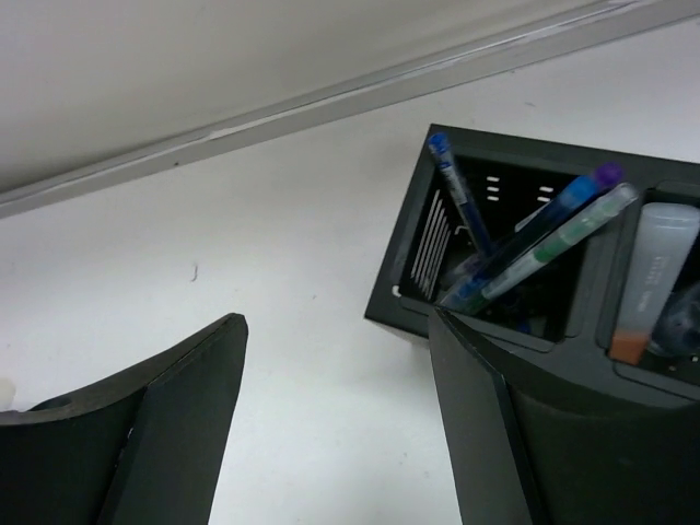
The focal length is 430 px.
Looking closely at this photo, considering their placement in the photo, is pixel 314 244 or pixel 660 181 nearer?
pixel 660 181

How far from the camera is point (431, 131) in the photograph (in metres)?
0.223

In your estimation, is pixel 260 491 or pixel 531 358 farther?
pixel 260 491

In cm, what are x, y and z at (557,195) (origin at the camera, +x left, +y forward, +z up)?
(-9.2, 19.2, 3.1)

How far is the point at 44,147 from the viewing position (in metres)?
0.470

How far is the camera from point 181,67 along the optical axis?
37.8 centimetres

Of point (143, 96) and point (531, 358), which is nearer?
point (531, 358)

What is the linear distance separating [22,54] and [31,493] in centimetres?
41.4

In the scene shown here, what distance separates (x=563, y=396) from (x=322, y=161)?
13.55 inches

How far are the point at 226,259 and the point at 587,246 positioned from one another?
30.2cm

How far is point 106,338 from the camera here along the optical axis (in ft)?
1.358

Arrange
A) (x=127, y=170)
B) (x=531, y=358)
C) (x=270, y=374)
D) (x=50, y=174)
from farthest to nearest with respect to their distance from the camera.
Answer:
(x=50, y=174), (x=127, y=170), (x=270, y=374), (x=531, y=358)

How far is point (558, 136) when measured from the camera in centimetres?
33.2

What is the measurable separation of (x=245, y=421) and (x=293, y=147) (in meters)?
0.247

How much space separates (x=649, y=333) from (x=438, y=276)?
0.381 feet

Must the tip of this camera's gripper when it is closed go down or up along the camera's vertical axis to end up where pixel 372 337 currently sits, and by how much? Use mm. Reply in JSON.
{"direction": "down", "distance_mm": 36}

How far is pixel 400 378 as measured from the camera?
32.1 cm

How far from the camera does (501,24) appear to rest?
1.236 feet

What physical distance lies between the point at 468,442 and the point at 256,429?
0.917ft

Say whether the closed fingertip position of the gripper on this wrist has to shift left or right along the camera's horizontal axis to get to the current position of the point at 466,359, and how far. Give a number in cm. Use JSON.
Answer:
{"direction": "right", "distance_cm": 3.2}

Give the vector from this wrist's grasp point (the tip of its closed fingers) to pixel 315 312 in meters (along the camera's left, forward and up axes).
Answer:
(0.025, 0.206, -0.019)

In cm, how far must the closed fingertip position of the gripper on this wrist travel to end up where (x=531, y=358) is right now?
8.7

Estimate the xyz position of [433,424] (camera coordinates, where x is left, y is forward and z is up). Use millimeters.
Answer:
(-58, 306, -113)

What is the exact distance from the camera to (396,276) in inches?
8.10

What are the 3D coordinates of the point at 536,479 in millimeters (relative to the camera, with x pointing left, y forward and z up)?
(-28, 64, -32)

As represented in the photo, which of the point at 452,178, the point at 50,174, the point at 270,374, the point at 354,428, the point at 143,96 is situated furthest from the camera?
the point at 50,174

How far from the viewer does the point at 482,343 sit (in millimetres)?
108
